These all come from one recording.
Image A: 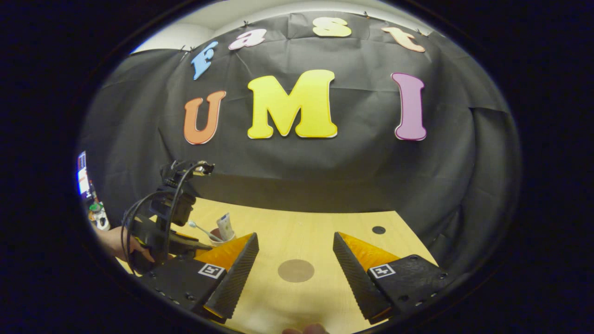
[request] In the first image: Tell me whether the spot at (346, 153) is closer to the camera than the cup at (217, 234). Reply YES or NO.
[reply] NO.
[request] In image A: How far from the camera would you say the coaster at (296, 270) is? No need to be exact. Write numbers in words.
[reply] Two hundred ninety-five millimetres.
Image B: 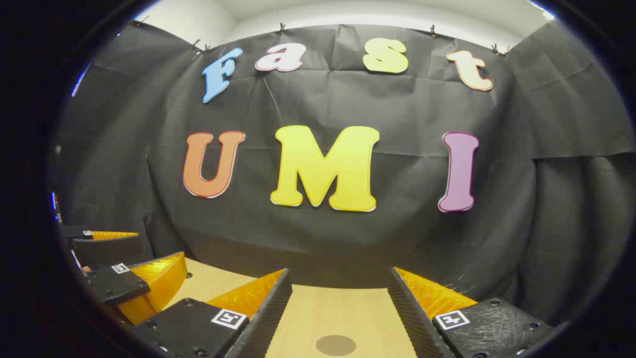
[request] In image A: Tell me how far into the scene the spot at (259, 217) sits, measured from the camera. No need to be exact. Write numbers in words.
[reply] Five hundred forty-three millimetres.
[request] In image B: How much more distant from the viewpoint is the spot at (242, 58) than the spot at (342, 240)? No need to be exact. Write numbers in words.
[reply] One hundred thirty-seven millimetres.
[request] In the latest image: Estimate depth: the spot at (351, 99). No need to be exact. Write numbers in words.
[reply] Six hundred fifty-five millimetres.
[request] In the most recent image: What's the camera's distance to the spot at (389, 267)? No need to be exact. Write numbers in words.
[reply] Five hundred eighty millimetres.
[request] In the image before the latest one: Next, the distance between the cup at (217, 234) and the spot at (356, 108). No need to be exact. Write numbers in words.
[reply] Six hundred nineteen millimetres.
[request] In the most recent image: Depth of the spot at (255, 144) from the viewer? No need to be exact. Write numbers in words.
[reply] Six hundred ninety millimetres.
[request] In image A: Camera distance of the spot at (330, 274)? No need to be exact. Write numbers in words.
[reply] Two hundred seventy-seven millimetres.
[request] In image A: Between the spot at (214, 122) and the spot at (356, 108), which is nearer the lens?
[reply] The spot at (356, 108).
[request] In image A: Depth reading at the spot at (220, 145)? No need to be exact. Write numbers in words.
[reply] Five hundred eighty-two millimetres.
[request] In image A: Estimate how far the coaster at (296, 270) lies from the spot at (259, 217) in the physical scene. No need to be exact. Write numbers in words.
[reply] Two hundred ninety-nine millimetres.
